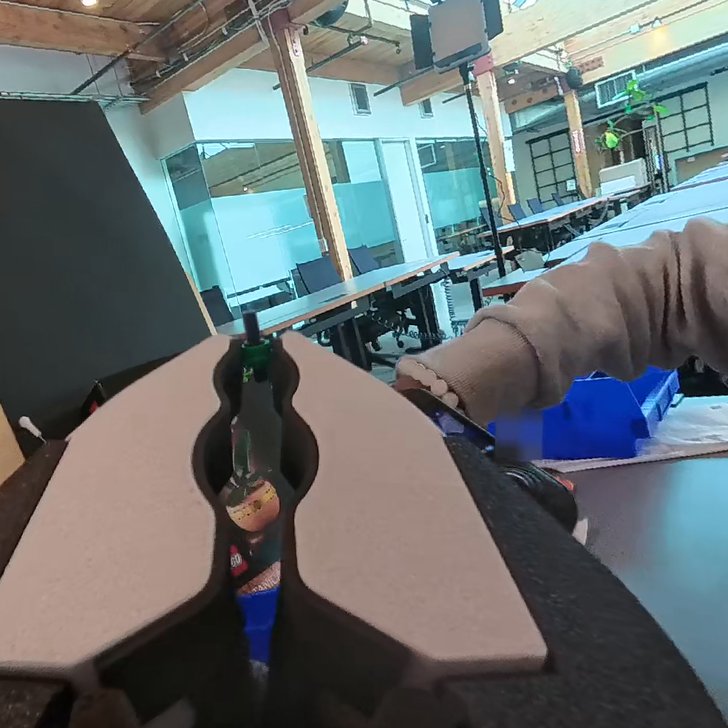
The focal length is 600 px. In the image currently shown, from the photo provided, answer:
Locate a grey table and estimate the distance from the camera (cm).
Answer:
(659, 540), 58.9 cm

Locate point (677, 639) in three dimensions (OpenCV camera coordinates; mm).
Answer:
(210, 195, 460)

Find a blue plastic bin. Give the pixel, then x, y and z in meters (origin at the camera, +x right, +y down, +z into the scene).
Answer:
[597,414], at (0.252, 0.060, 0.741)

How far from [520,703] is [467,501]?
0.028 meters

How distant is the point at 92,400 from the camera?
0.548 m

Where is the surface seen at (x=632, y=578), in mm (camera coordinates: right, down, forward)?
(212, 180, 539)

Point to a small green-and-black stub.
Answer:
[250,339]

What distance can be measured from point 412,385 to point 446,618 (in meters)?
0.316

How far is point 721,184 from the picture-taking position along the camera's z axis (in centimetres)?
403.8

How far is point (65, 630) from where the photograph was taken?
61 millimetres

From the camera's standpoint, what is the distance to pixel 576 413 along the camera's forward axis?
0.753m

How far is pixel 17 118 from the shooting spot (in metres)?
0.633

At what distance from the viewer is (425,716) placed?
0.196 feet

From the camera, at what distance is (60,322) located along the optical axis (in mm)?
581

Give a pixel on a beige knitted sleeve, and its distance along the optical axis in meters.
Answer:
(697, 310), 0.484 meters

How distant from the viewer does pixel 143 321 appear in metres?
0.659
